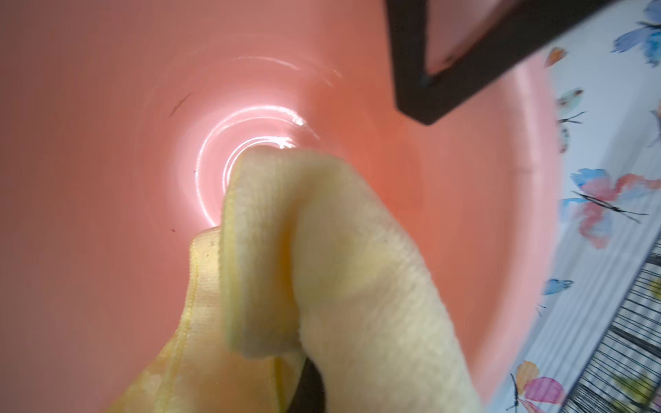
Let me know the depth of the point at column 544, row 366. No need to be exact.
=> Roughly 459 millimetres from the viewpoint.
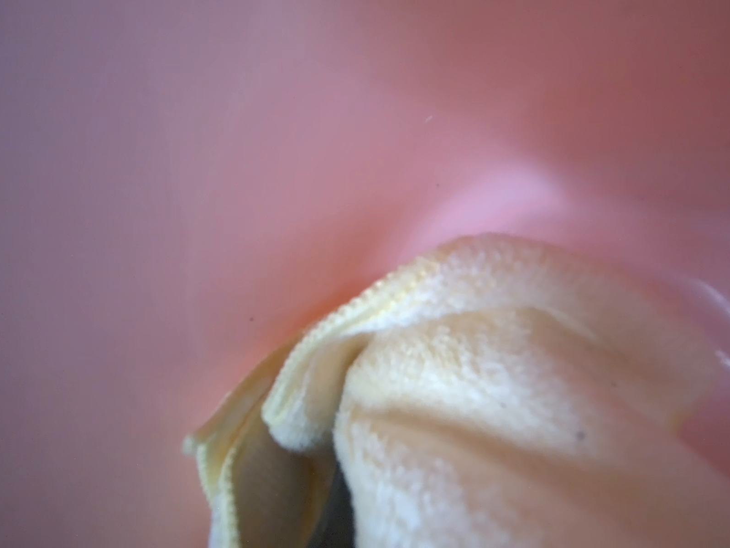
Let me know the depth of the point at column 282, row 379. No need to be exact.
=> Roughly 81 millimetres from the viewpoint.
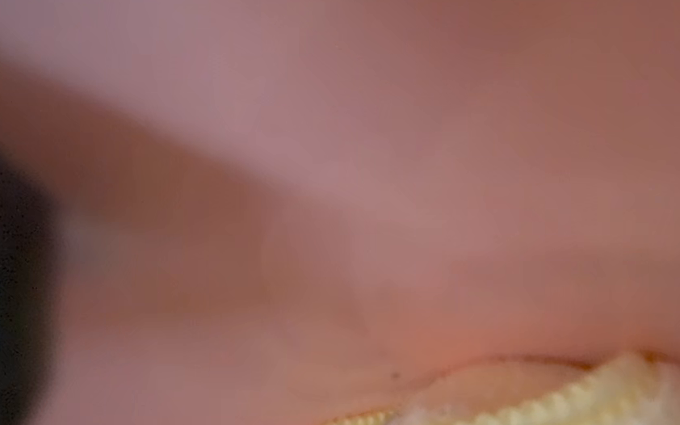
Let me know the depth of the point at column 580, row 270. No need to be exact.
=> Roughly 56 millimetres from the viewpoint.
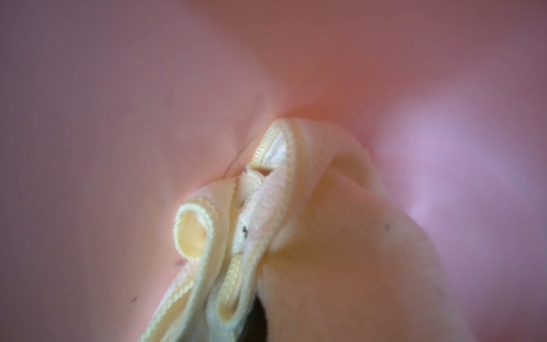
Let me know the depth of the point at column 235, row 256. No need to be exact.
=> Roughly 88 millimetres from the viewpoint.
